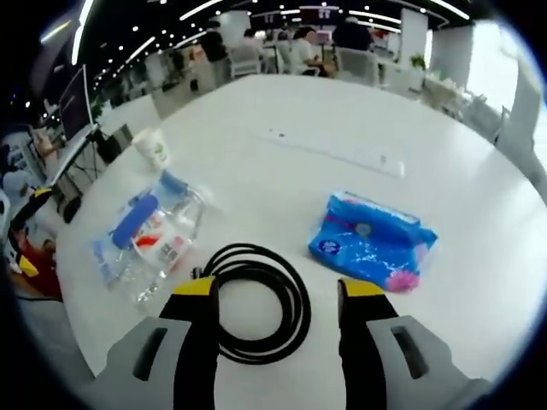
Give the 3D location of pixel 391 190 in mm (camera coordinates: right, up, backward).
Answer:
(166, 15, -226)

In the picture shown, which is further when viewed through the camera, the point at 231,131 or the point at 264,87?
the point at 264,87

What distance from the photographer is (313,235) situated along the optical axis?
198 mm

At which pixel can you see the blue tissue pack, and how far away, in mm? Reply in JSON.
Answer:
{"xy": [372, 239], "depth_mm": 167}

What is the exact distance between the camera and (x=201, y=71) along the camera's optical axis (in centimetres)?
337.8

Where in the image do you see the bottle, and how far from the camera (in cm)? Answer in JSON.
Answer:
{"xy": [167, 235], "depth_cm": 16.0}

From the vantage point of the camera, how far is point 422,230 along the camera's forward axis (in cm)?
14.0

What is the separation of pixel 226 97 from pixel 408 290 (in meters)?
0.708

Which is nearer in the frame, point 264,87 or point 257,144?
point 257,144

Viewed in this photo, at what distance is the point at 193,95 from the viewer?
136.98 inches

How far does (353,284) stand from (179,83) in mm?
5660

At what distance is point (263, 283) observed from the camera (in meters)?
0.168

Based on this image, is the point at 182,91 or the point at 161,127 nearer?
the point at 161,127

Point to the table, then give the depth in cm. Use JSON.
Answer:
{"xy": [343, 120], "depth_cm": 36.8}

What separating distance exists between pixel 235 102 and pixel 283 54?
2019mm

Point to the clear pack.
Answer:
[129,226]

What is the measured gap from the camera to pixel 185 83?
3.741 meters

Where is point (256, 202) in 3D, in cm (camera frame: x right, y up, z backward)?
(-2.6, -0.1, -23.6)

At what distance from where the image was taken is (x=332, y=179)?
25.0 centimetres

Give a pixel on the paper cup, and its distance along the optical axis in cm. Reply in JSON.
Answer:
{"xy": [152, 147], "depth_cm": 27.6}

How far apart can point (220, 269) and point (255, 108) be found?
0.423 metres

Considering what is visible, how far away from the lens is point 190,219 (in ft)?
0.631

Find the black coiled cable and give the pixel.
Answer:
(256,300)
